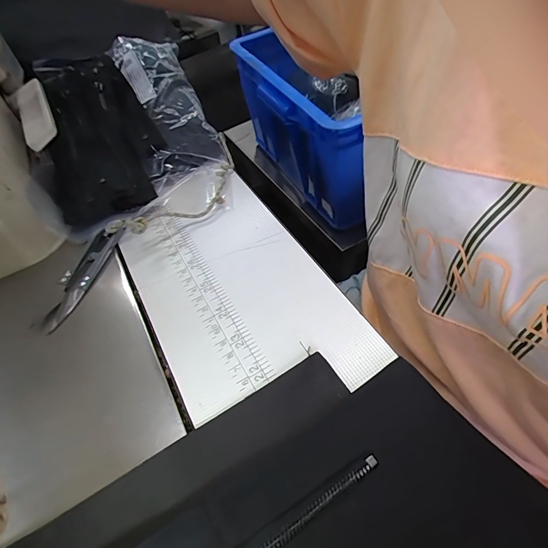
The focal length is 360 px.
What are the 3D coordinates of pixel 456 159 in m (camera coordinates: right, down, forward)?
(0.098, -0.061, 0.196)

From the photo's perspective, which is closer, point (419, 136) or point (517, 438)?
point (419, 136)

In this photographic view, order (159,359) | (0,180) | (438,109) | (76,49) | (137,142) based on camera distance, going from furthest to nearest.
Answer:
(76,49) > (137,142) > (0,180) > (159,359) > (438,109)

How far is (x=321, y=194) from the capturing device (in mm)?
613

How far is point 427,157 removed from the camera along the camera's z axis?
207 mm

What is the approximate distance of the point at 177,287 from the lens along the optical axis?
0.859ft

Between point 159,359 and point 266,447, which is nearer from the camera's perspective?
point 266,447

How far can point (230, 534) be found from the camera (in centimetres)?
16.0

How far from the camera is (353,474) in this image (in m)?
0.171

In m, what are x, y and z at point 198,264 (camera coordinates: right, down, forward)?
(-0.056, -0.007, 0.272)

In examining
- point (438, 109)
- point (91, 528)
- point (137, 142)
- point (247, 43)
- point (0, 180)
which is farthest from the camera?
point (247, 43)

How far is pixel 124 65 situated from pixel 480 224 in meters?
0.401

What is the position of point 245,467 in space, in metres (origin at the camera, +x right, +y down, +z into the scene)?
(-0.014, 0.096, 0.182)

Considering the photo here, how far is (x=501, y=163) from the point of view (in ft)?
0.610

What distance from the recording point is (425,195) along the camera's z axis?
215 millimetres

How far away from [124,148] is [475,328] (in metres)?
0.323

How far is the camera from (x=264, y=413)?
196mm

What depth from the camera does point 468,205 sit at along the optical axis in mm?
195

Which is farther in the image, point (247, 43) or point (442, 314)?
point (247, 43)

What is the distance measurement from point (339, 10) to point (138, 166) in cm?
20.2

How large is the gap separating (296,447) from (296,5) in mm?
315

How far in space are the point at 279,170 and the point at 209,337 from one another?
565 millimetres

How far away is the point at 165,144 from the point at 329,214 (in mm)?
349
